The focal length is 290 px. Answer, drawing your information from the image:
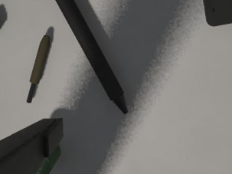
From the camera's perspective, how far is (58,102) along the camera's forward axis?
0.252 metres

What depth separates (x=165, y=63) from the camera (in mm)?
234

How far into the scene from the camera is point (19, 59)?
0.245 metres

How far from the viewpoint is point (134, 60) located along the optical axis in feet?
0.773

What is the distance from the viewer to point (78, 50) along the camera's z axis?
0.782 ft

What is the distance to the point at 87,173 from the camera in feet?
0.873

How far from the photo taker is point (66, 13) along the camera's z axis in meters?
0.219
